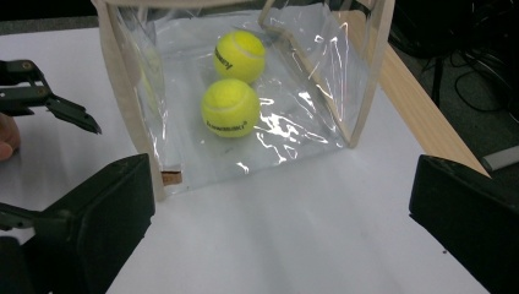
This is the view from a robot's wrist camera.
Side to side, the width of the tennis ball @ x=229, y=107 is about 6.4 cm.
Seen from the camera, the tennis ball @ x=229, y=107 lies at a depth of 27.6 cm.
